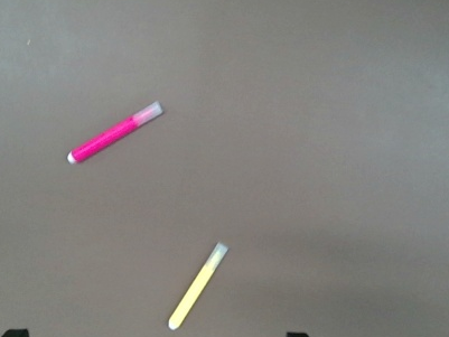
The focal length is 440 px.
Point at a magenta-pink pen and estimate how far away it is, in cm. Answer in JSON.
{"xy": [122, 129], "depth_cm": 54.5}
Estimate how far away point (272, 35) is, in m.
0.536
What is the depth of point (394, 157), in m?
0.556
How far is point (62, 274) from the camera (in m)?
0.577
